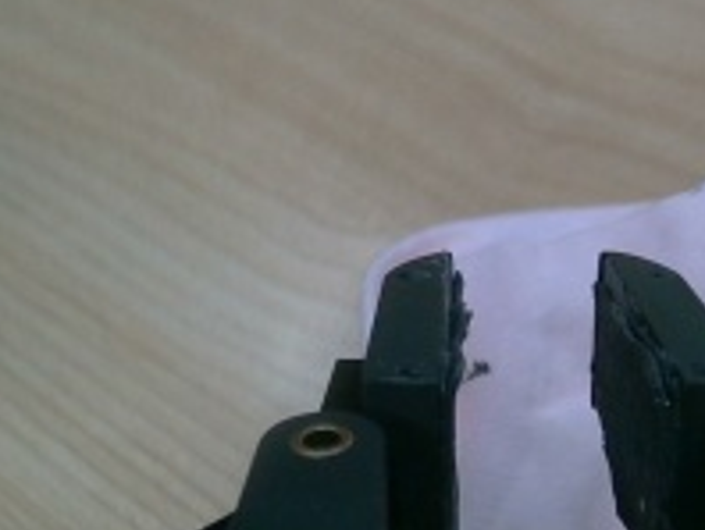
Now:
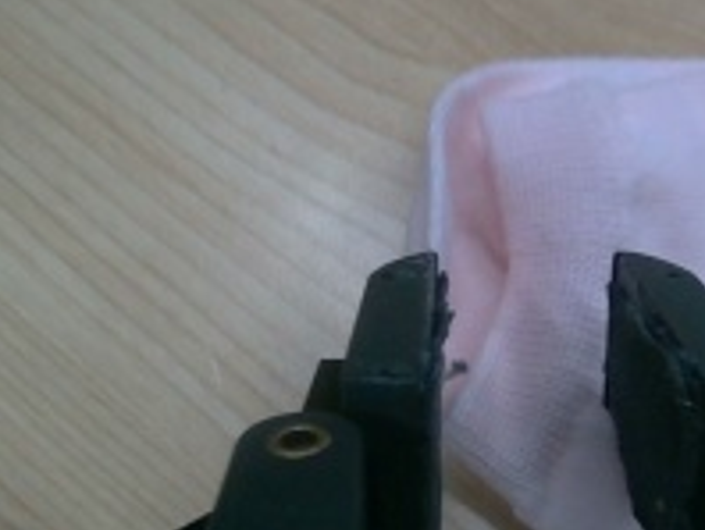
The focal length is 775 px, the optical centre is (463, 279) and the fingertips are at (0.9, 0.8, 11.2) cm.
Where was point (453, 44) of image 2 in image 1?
[386, 216]
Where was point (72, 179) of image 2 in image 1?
[68, 371]
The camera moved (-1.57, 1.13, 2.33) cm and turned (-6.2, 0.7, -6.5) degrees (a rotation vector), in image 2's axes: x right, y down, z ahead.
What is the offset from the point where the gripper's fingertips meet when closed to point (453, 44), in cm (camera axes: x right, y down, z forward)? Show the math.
Same point in image 1: (386, 216)
Lens distortion: small
Without the rotation = (386, 216) rotated by (6.2, -0.7, 6.5) degrees = (388, 121)
Parallax in y = 121 - 44 = 77 px
Pixels from centre = 121 - 279 = -158 px
Depth = (focal length * move down - pixels from centre * move ahead) / parallax = (775 * 1.13 - (-158) * 2.33) / 77 = (875.75 - (-368.14)) / 77 = 1243.89 / 77 = 16.2 cm
Right of the camera = (x - centre x) * depth / focal length = (453 - 463) * 16.2 / 775 = -0.2 cm
Down from the camera = (y - centre y) * depth / focal length = (44 - 279) * 16.2 / 775 = -4.9 cm
From the fingertips = (right, down, depth) - fingertips = (-0.2, -4.9, 16.2) - (0.9, 0.8, 11.2) = (-1.1, -5.7, 5.0) cm
Between the fingers? no
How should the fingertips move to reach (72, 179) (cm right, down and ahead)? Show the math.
Same point in image 1: (68, 371)
Lens distortion: small
Without the rotation = (68, 371) rotated by (6.2, -0.7, 6.5) degrees = (54, 241)
Parallax in y = 241 - 179 = 62 px
Pixels from centre = 241 - 279 = -38 px
Depth = (focal length * move down - pixels from centre * move ahead) / parallax = (775 * 1.13 - (-38) * 2.33) / 62 = (875.75 - (-88.54)) / 62 = 964.29 / 62 = 15.6 cm
Right of the camera = (x - centre x) * depth / focal length = (72 - 463) * 15.6 / 775 = -7.9 cm
Down from the camera = (y - centre y) * depth / focal length = (179 - 279) * 15.6 / 775 = -2.0 cm
From the fingertips = (right, down, depth) - fingertips = (-7.9, -2.0, 15.6) - (0.9, 0.8, 11.2) = (-8.8, -2.8, 4.4) cm
Between the fingers? no
